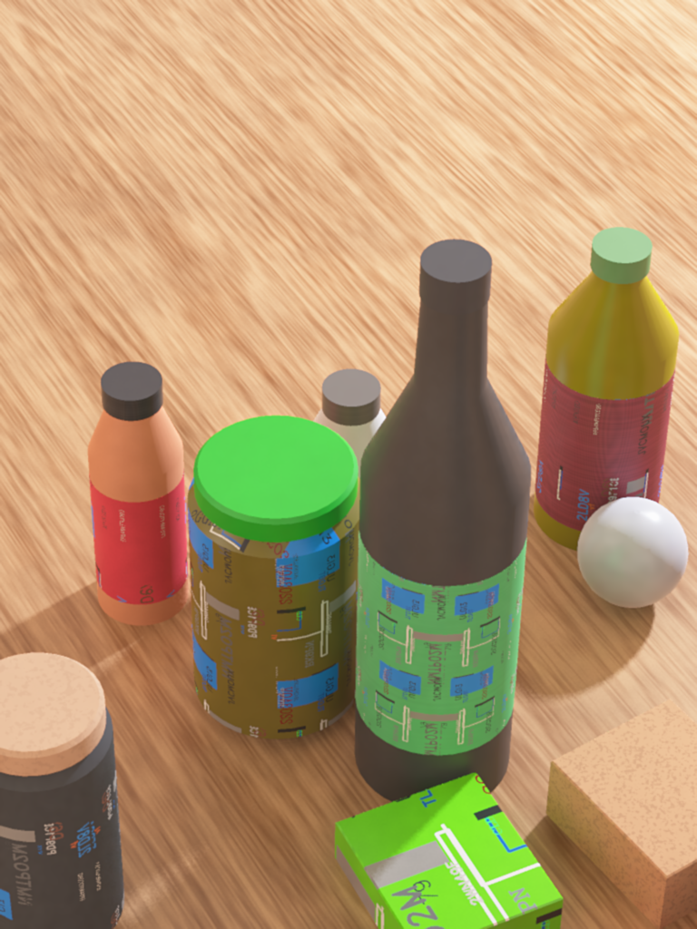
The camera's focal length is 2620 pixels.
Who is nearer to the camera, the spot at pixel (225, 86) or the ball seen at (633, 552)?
ball seen at (633, 552)
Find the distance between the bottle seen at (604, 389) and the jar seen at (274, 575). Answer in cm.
22
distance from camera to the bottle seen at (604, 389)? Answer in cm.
132
